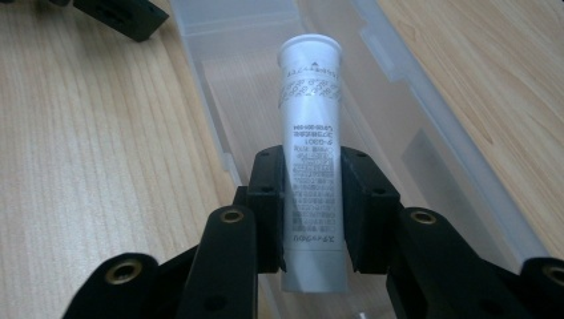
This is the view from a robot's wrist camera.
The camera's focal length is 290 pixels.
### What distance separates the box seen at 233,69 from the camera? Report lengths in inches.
6.9 inches from the camera.

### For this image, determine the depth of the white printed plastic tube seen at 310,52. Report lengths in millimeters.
Estimated at 109 millimeters.

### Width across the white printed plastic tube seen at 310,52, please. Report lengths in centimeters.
I'd estimate 1.8 centimeters.

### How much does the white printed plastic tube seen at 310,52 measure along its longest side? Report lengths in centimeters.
I'd say 9.1 centimeters.

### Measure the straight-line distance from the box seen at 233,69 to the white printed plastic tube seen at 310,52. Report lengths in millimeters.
Just about 79 millimeters.

